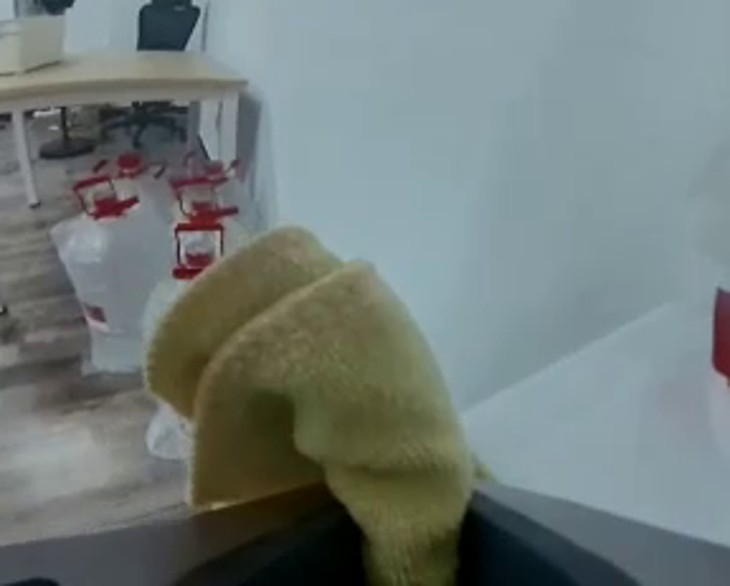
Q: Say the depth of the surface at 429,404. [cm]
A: Estimated at 8.4 cm.
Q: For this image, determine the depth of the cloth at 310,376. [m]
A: Depth: 0.081 m.
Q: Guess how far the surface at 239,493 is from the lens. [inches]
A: It's 3.9 in away.
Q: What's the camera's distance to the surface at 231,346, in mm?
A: That's 85 mm.
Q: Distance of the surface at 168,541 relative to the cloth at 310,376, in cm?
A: About 4.5 cm.
